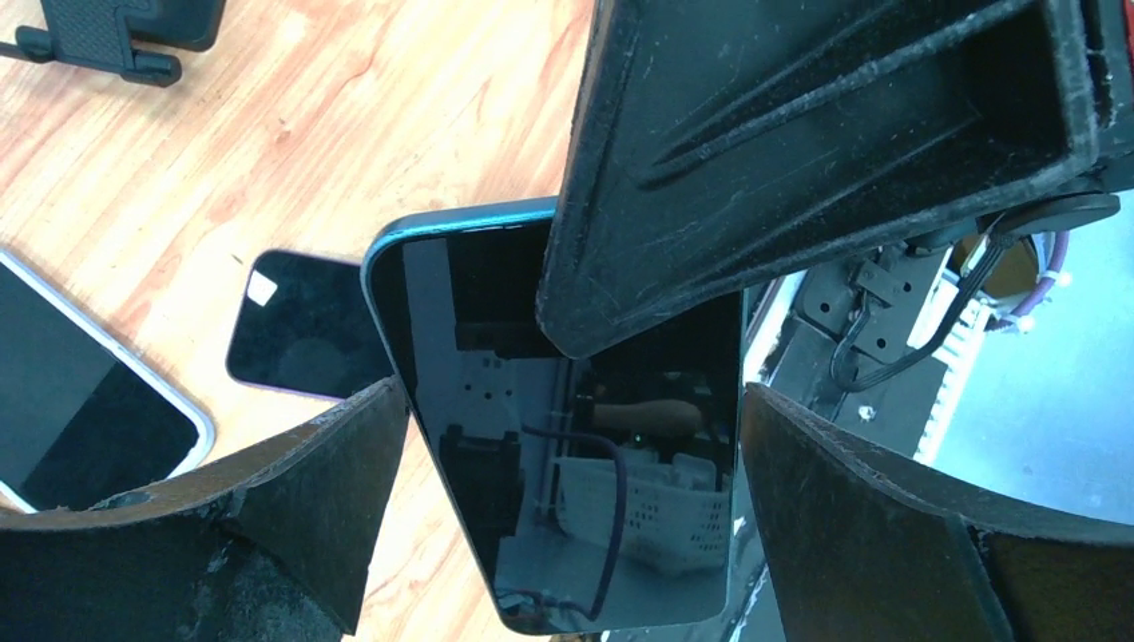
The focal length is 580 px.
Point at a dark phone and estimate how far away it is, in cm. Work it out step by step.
Pixel: (305, 348)
Edge pixels: (303, 393), (328, 260)
Size in pixels = √((328 - 303)² + (393 - 260)²) = 135 px
Physical size ≈ 6.9 cm
Distance from the camera = focal length × physical size / size in pixels = 580 × 6.9 / 135 = 29.6 cm
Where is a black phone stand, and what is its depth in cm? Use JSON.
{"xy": [104, 47], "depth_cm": 27.5}
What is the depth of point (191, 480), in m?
0.083
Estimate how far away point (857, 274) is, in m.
0.341
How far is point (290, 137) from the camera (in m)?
0.314
